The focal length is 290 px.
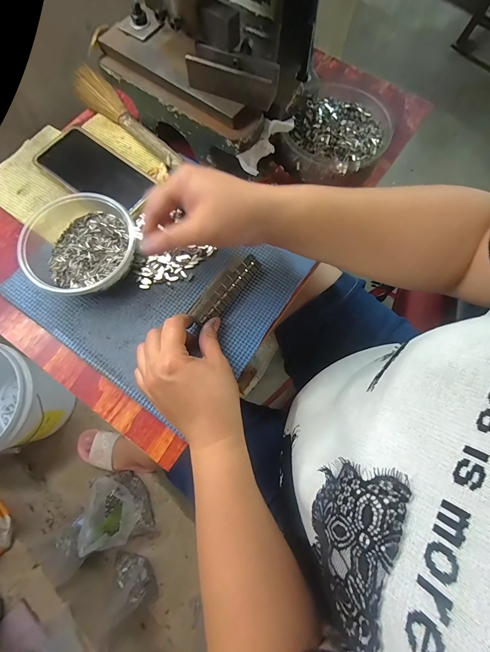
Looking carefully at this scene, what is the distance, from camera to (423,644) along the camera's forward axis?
123 mm

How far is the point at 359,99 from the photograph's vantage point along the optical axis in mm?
393

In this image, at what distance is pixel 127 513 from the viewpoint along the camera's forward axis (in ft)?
2.55

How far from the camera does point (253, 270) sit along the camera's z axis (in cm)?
33.3

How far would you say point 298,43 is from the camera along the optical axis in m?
0.38

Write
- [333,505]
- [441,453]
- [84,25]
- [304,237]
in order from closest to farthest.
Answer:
[441,453] < [333,505] < [304,237] < [84,25]

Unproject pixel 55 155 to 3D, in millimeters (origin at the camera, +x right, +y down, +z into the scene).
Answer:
(-243, -219, 378)

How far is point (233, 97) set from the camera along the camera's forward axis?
0.31 metres

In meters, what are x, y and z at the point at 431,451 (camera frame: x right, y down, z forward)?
(0.109, 0.073, 0.172)

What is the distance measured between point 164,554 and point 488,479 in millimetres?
968

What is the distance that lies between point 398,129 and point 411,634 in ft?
1.74

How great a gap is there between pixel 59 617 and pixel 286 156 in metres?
1.04

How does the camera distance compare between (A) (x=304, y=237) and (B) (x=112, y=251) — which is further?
(B) (x=112, y=251)

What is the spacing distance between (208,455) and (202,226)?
18.7 cm

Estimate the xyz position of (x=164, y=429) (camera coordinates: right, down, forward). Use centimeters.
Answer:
(-8.2, 10.6, 30.2)

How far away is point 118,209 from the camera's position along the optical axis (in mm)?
317

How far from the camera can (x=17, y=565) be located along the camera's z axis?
693 mm

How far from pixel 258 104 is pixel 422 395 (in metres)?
0.31

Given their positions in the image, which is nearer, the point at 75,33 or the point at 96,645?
the point at 75,33

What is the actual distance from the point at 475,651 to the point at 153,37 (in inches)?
21.66

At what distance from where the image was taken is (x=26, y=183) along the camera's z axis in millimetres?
377

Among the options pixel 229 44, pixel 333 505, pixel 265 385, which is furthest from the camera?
pixel 265 385

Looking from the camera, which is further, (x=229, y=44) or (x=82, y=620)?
(x=82, y=620)
